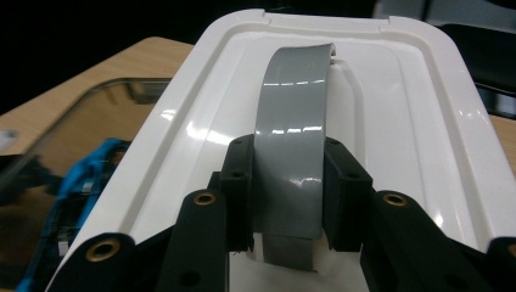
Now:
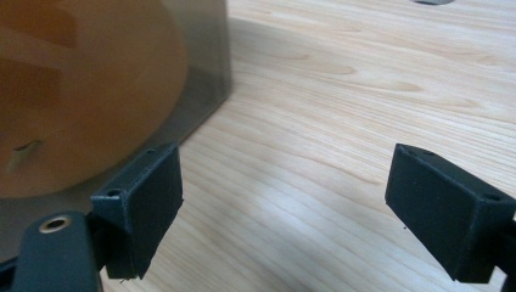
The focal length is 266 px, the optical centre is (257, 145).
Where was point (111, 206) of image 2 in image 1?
on the gripper
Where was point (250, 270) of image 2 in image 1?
out of view
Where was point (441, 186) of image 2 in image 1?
on the gripper
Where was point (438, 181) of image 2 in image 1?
on the gripper
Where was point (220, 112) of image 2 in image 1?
hidden
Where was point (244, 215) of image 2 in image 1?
out of view
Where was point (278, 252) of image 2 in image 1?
out of view
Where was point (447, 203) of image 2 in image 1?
on the gripper
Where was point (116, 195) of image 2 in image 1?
on the gripper
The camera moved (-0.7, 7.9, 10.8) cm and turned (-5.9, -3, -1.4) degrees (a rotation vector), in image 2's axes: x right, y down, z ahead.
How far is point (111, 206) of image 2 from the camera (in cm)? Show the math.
In image 1: it moves with the camera, so can't triangulate
Estimated depth: about 6.2 cm
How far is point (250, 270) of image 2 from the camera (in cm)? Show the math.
In image 1: out of view, so can't triangulate
Estimated depth: about 12.6 cm
